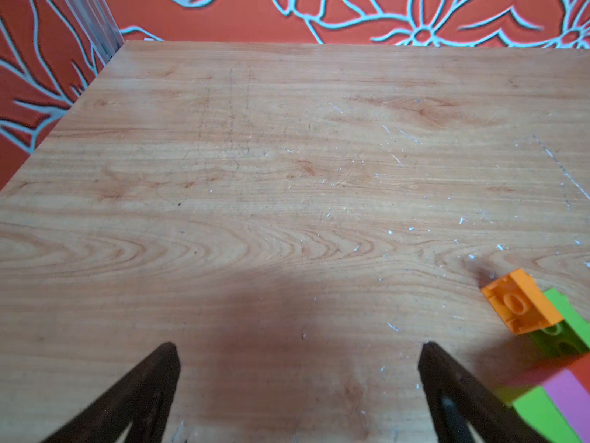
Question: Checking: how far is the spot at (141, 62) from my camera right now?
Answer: around 364 mm

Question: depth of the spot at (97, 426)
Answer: around 65 mm

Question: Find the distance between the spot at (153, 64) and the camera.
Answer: around 360 mm

